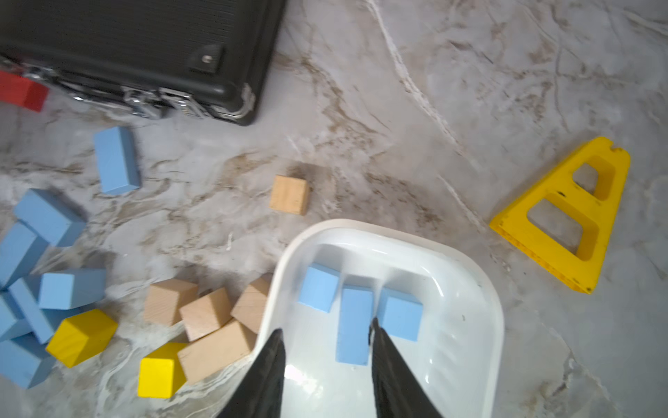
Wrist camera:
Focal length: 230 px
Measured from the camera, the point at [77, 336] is 0.208 metres away.
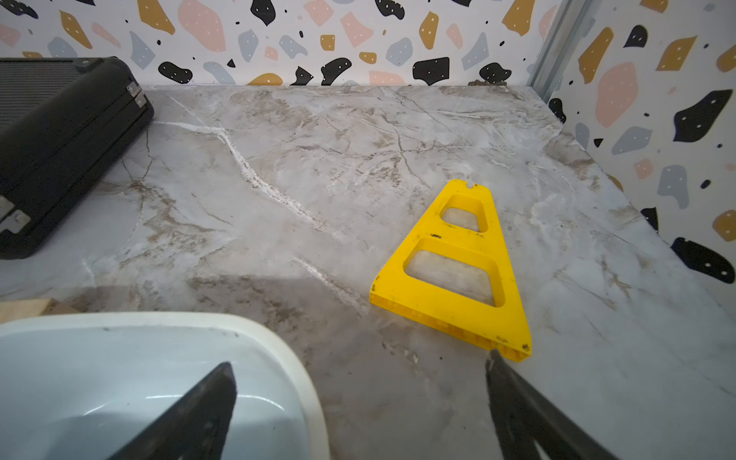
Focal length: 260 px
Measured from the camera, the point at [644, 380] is 0.148 metres away.
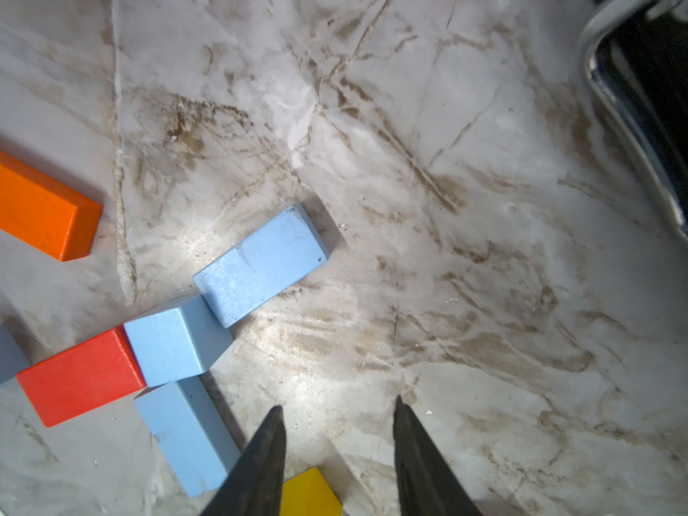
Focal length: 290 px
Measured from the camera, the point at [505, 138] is 0.131 metres away.
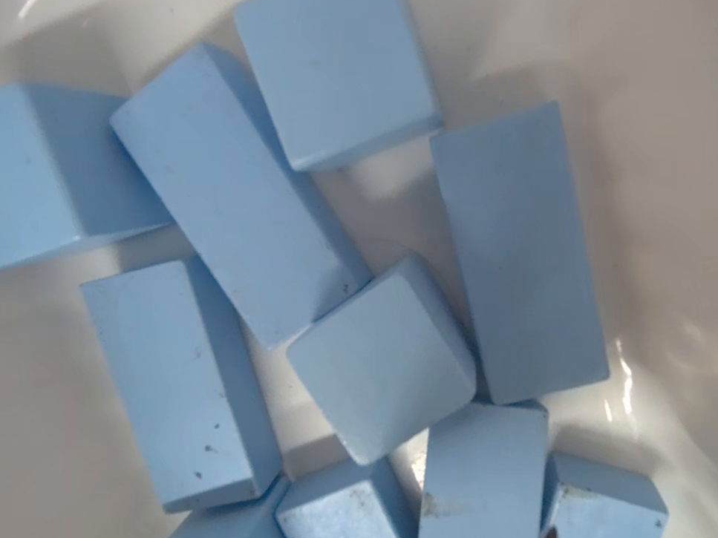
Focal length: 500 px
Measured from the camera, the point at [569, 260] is 0.104 metres away.
